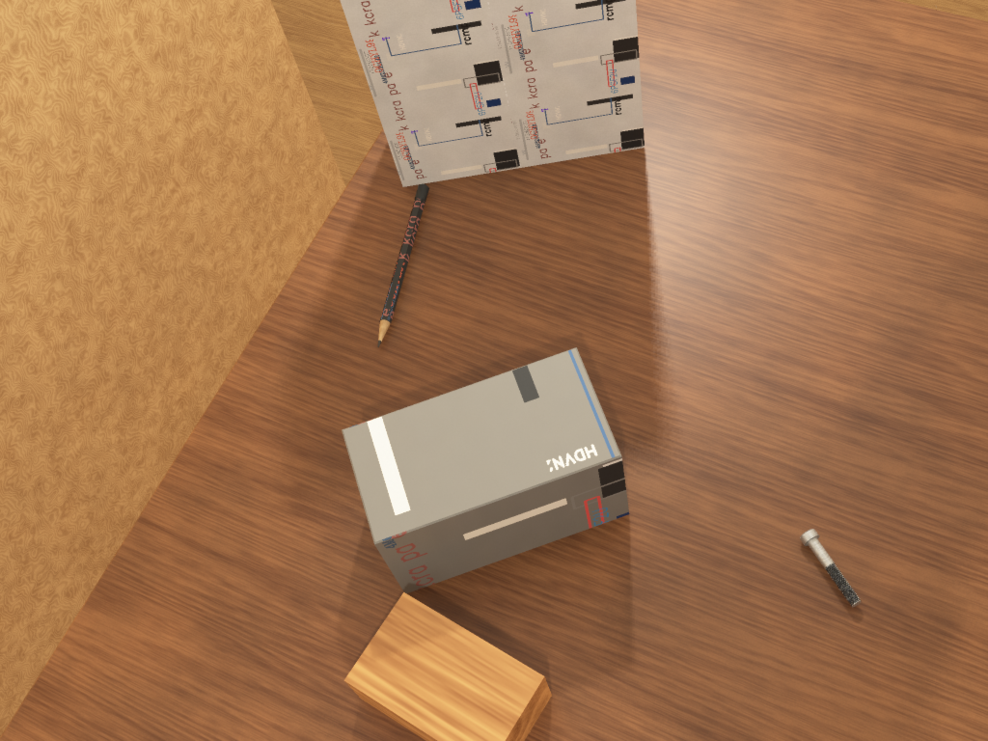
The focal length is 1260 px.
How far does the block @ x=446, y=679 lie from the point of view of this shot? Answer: 61.9 cm
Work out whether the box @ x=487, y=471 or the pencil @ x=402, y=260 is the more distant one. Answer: the pencil
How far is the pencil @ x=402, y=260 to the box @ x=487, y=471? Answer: 20.0 cm
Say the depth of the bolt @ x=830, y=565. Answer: 64.8 cm
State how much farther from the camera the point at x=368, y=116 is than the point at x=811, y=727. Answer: 138.7 cm
